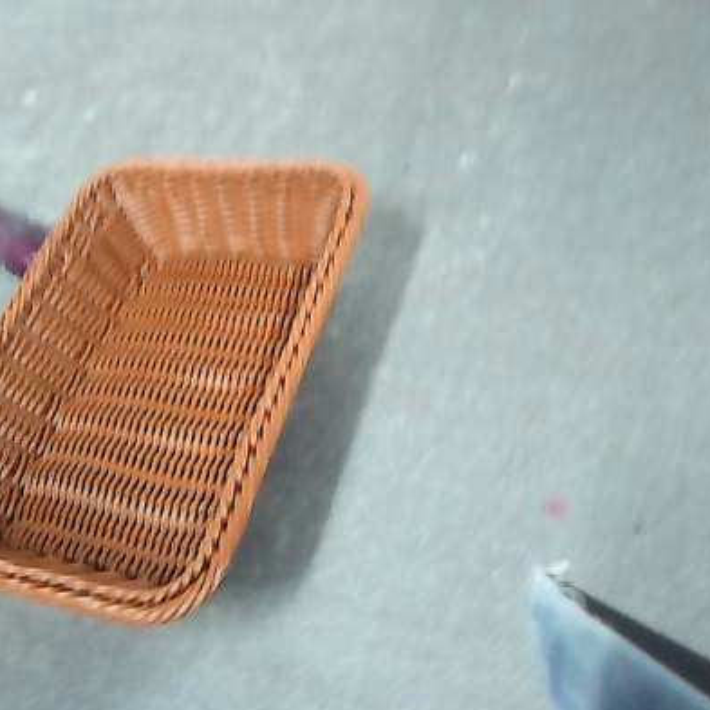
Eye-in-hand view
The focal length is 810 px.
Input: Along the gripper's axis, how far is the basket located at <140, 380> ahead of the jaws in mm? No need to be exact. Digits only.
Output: 352
